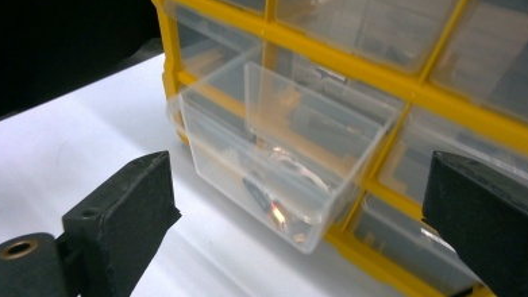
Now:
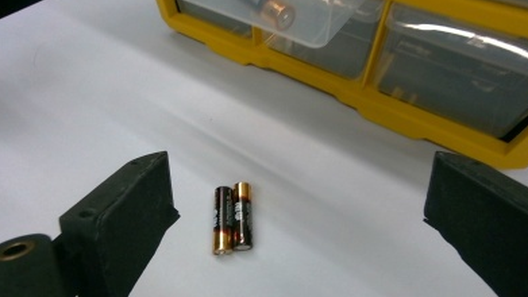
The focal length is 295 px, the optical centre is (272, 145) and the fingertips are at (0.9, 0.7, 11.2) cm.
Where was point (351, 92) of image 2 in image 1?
[333, 237]
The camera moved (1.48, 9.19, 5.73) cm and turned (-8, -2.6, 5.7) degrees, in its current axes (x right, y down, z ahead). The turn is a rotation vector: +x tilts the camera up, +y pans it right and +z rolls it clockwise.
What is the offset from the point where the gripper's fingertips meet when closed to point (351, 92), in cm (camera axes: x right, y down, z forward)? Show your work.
Same point in image 1: (333, 237)
Lens distortion: small
Corrected for the turn = (333, 237) rotated by (8, 2.6, -5.7) degrees = (352, 187)
Parallax in y = 187 − 92 = 95 px
Pixels from centre = 187 − 145 = 42 px
Depth = (focal length × move down − pixels from centre × move ahead) ÷ parallax = (295 × 9.19 − 42 × 5.73) ÷ 95 = (2711.05 − 240.66) ÷ 95 = 2470.39 ÷ 95 = 26.0 cm
Right of the camera = (x − centre x) × depth ÷ focal length = (351 − 272) × 26.0 ÷ 295 = 7.0 cm
Down from the camera = (y − centre y) × depth ÷ focal length = (92 − 145) × 26.0 ÷ 295 = -4.7 cm
From the fingertips = (right, down, depth) − fingertips = (7.0, -4.7, 26.0) − (0.9, 0.7, 11.2) = (6.1, -5.4, 14.8) cm
Would the fingertips close on that exact spot? no
